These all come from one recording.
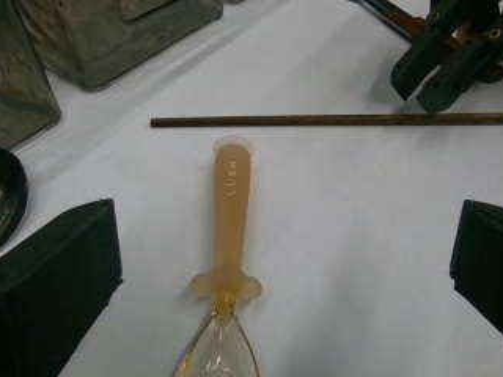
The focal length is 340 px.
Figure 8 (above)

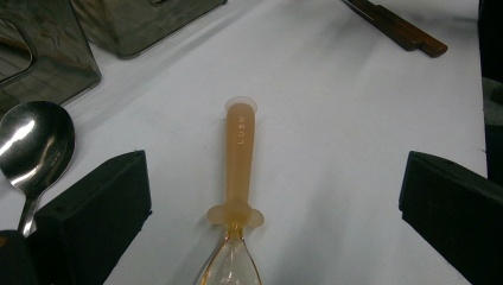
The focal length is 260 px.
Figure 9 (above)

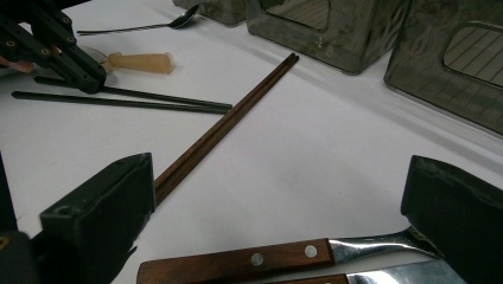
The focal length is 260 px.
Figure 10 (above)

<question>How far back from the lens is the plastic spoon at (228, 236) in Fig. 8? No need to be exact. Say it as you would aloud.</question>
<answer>Five inches.</answer>
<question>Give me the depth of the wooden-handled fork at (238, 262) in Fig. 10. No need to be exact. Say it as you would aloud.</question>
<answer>Five inches.</answer>
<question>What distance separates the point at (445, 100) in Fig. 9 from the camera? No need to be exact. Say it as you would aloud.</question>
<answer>Eight inches.</answer>
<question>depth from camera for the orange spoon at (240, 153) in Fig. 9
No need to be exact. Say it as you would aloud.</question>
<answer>Five inches.</answer>
